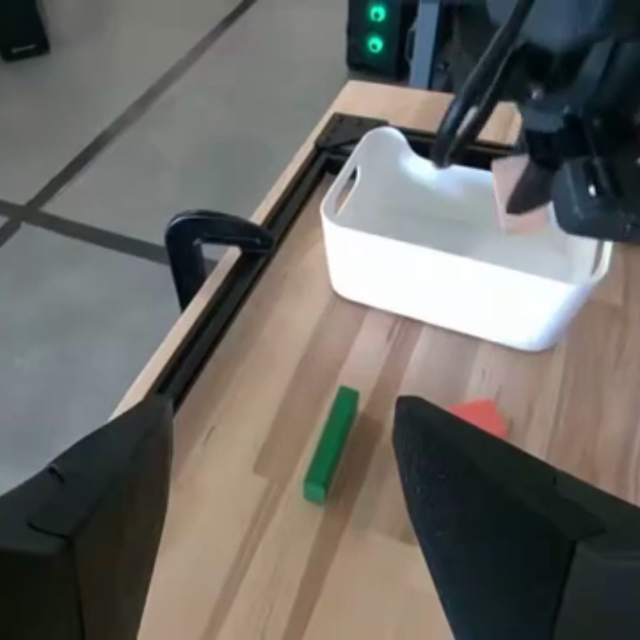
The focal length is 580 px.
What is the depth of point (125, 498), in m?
0.076
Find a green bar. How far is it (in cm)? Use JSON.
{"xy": [331, 443], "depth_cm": 37.1}
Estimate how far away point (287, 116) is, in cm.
237.9
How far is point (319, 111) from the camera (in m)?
2.367
